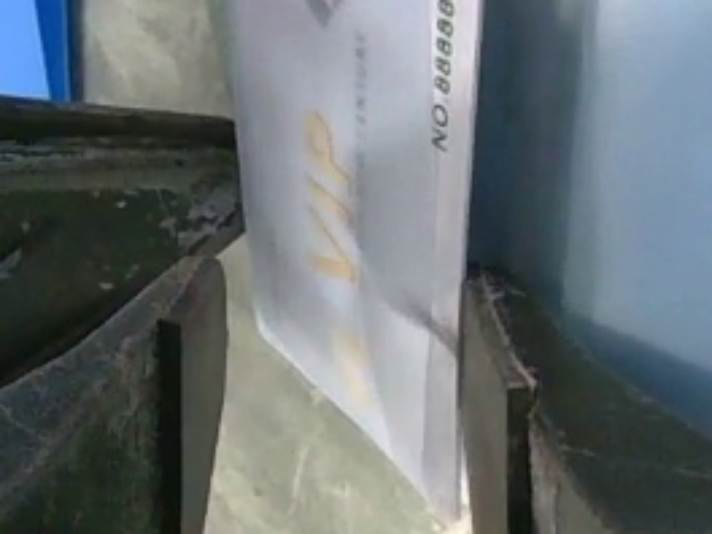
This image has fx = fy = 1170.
Q1. Is it pixel 103,395 or pixel 93,141 that's closer to the camera?
a. pixel 93,141
b. pixel 103,395
A1. b

Q2. Where along the depth axis is pixel 411,71, counting from the camera?
a. 0.054 m
b. 0.084 m
c. 0.131 m
d. 0.034 m
A2. c

Q3. Distance, pixel 103,395 to pixel 494,49?
a. 0.057 m
b. 0.026 m
c. 0.270 m
d. 0.124 m
A3. a

